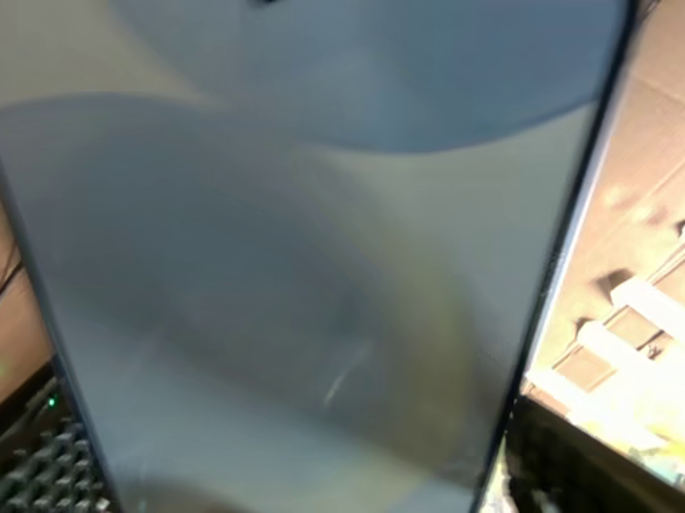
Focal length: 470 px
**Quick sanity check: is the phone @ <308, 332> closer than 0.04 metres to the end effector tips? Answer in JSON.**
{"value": true}

